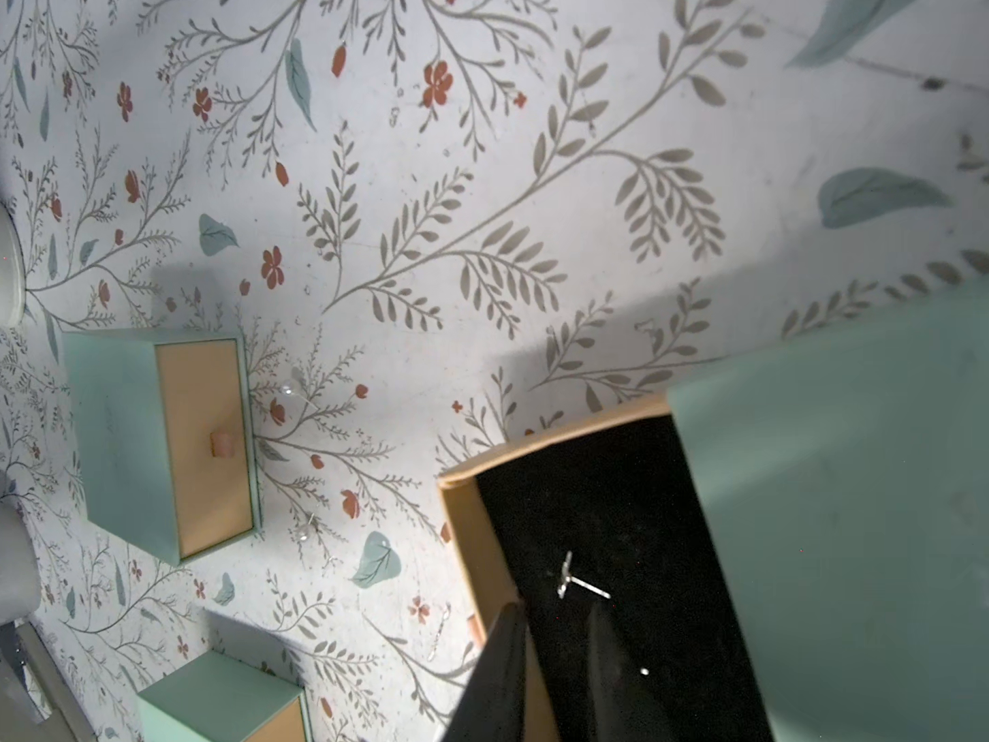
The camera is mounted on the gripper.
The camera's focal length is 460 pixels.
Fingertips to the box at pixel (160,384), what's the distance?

0.192 meters

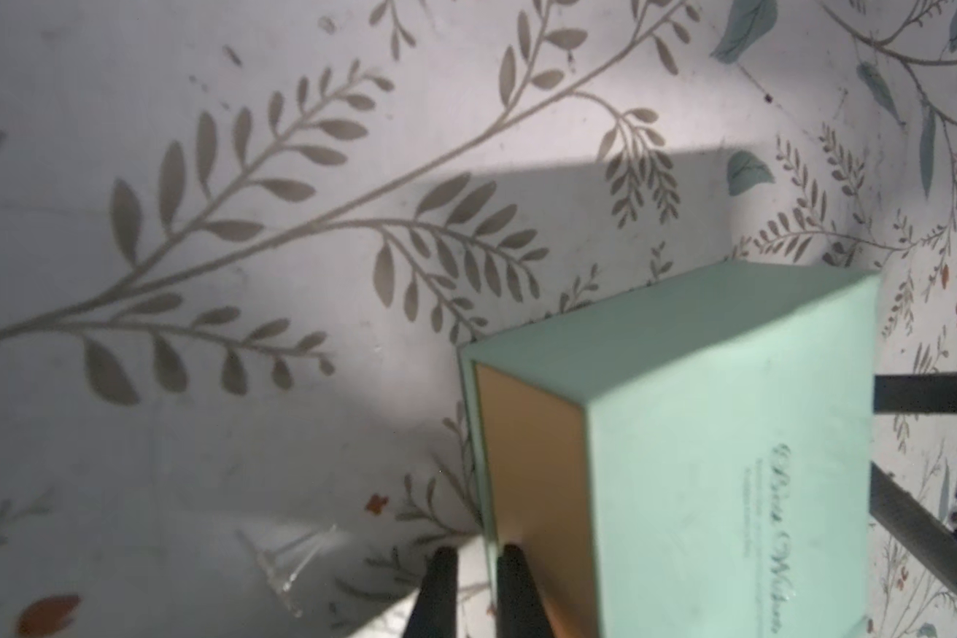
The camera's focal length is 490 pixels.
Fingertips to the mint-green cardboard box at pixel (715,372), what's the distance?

0.057 meters

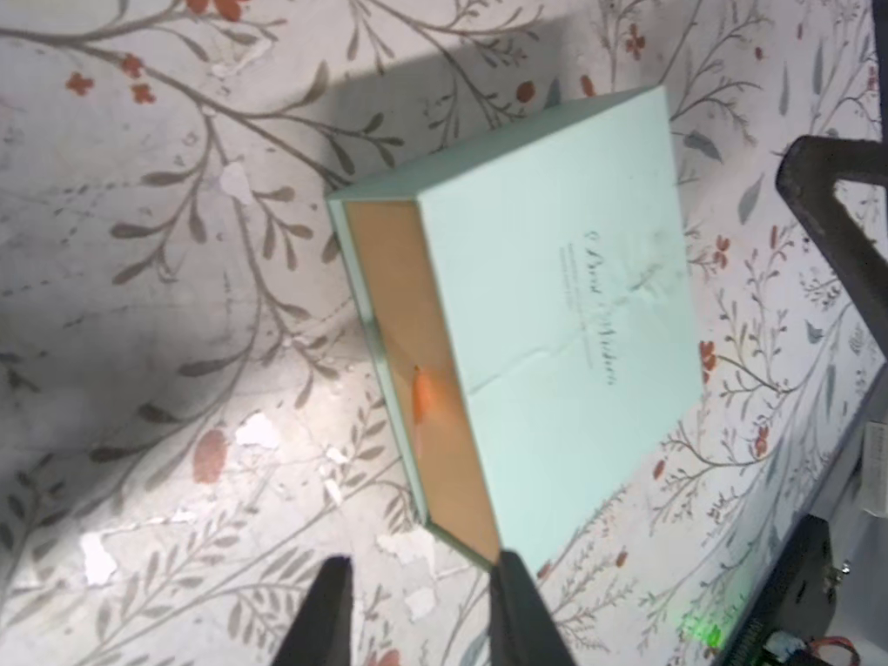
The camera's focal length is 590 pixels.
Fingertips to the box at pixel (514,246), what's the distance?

0.064 meters

